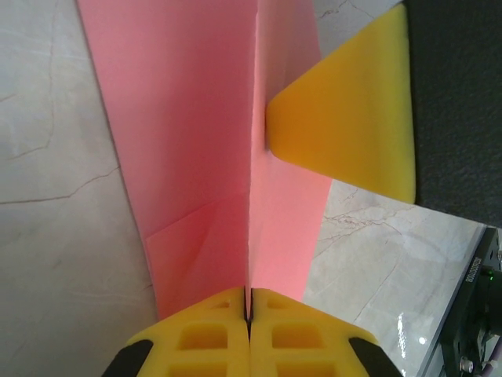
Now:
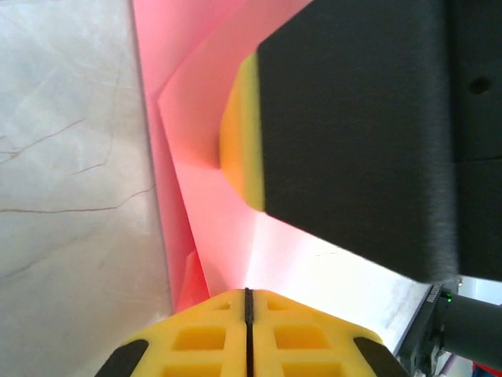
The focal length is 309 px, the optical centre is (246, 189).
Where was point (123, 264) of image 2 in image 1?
[86, 261]
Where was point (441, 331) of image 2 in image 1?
[486, 312]
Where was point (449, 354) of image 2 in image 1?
[497, 337]
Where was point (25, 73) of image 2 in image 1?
out of view
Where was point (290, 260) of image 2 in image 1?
[297, 245]
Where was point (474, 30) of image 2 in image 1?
out of view
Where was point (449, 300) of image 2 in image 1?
[490, 278]
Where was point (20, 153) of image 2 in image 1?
out of view
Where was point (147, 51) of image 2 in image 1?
[86, 13]
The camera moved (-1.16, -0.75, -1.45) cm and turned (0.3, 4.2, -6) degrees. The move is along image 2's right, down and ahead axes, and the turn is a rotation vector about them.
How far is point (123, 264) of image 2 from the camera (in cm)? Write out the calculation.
Same point in image 1: (86, 261)
Lens distortion: small
Without the rotation = (86, 261) rotated by (-0.3, -4.2, 6) degrees = (49, 247)
Parallax in x = 49 - 123 = -74 px
Pixels from centre = 49 - 246 = -197 px
Depth = (focal length · move right - pixels from centre · move ahead) / parallax = (309 · (-1.16) - (-197) · (-1.45)) / (-74) = (-358.44 - 285.65) / (-74) = -644.09 / (-74) = 8.7 cm
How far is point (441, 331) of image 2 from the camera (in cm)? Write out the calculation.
Same point in image 1: (486, 312)
Lens distortion: small
Without the rotation = (486, 312) rotated by (-0.3, -4.2, 6) degrees = (439, 330)
Parallax in x = 439 - 441 = -2 px, too small to triangulate
Depth ≈ 32.0 cm
